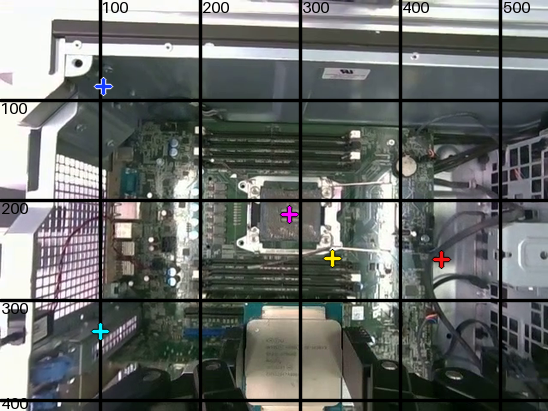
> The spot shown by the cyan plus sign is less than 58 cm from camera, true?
yes
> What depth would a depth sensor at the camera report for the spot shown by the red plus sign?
approximately 34.8 cm
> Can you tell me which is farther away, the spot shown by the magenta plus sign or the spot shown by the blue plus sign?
the spot shown by the magenta plus sign
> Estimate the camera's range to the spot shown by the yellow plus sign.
approximately 33.3 cm
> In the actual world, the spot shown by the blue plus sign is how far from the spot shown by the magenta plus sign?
approximately 18.9 cm
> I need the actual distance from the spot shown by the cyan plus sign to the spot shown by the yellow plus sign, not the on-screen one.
approximately 20.9 cm
